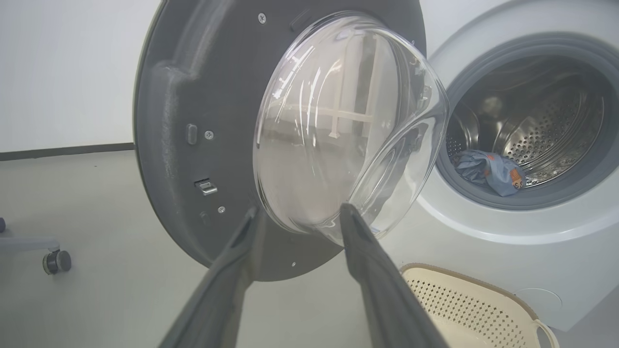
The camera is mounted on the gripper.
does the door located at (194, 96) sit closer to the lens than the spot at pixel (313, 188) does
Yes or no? Yes.
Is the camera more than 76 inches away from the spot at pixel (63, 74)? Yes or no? No.
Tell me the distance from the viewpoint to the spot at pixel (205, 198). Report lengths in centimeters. 20.8 centimeters.
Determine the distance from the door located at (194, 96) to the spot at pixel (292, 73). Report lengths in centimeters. 8.7 centimeters.
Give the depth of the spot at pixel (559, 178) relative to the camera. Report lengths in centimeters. 44.5 centimeters.
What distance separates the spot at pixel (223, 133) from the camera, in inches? 7.7 inches.
